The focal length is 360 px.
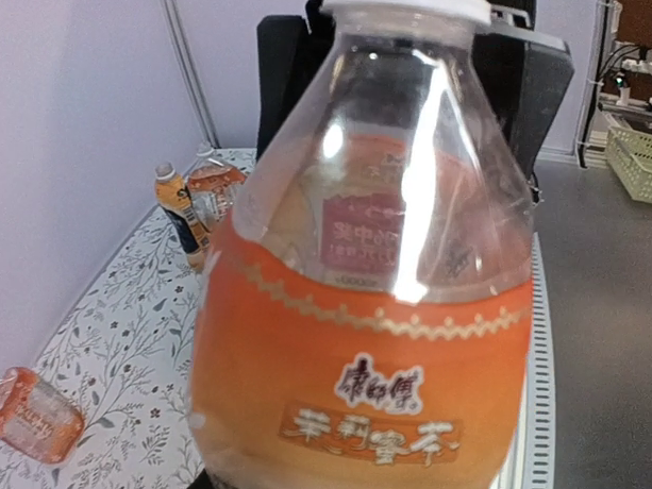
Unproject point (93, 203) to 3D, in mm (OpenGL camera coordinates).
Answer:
(-505, 89, -673)

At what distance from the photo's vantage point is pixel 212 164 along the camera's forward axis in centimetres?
60.8

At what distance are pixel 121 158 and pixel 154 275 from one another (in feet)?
1.015

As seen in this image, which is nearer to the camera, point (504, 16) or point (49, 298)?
point (504, 16)

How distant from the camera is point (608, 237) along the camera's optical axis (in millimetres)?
539

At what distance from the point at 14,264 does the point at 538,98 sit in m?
0.764

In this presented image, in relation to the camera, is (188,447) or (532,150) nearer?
(532,150)

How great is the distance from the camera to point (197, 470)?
1.232 feet

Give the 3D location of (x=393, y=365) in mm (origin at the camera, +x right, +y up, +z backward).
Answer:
(9, -15, -44)

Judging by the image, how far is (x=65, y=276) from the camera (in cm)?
61.6

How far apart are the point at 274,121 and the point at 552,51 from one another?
0.357 ft

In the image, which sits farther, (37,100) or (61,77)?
(61,77)

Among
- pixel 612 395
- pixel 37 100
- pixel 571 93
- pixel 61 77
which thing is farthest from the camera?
pixel 571 93

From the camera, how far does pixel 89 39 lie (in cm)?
57.6

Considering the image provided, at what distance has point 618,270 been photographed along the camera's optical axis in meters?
0.483

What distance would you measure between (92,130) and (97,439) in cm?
60.3

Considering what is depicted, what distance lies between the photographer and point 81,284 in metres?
0.656

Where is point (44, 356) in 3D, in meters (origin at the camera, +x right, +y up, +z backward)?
(-0.542, -0.216, -0.529)

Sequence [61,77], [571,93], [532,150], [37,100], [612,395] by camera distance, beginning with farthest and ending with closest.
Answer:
[571,93]
[61,77]
[37,100]
[612,395]
[532,150]

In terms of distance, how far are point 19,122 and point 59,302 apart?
0.365m

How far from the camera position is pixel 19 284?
1.670 ft

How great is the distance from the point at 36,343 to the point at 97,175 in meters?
0.379

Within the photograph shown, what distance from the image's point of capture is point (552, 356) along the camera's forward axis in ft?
1.351
